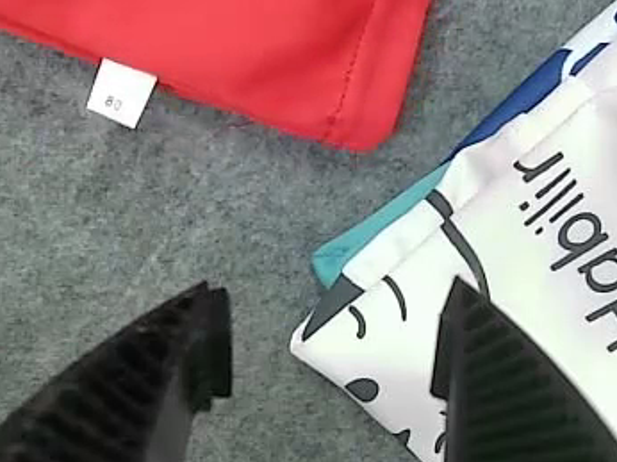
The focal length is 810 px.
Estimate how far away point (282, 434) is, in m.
0.29
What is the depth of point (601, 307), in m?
0.24
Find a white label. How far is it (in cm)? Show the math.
Location: (122, 91)
Endpoints: (92, 84), (144, 103)
Apparent span = √((144 - 92)² + (103 - 84)²) = 55 px
Physical span ≈ 1.5 cm
Distance from the camera = focal length · physical span / apparent span = 810 · 1.5 / 55 = 22.1 cm
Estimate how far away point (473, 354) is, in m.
0.12
